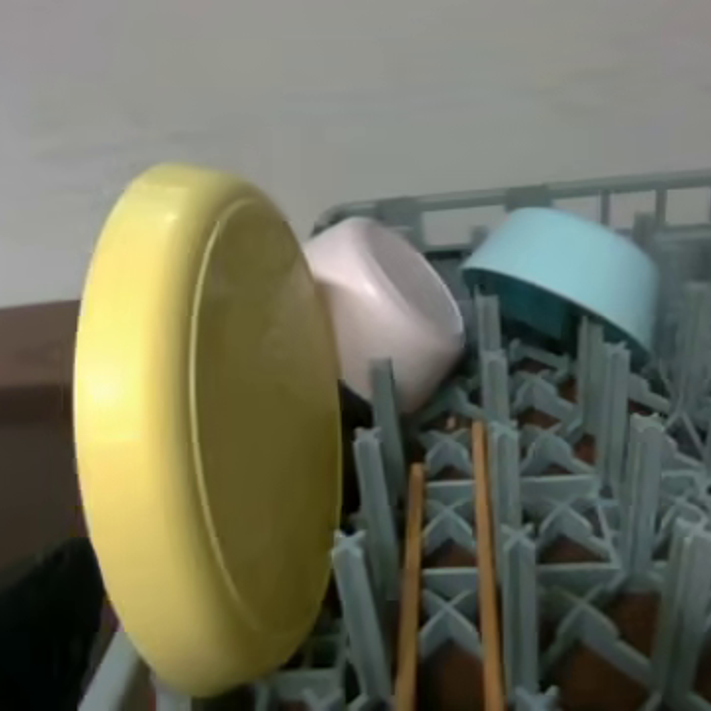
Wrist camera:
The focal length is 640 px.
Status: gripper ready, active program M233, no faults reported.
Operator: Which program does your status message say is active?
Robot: The active program is M233.
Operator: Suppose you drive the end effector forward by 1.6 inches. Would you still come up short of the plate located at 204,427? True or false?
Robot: true
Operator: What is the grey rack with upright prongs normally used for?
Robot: Holding dishes for washing or drying
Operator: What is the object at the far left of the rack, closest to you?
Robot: A yellow plate or shallow dish
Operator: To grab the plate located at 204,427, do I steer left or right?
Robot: left
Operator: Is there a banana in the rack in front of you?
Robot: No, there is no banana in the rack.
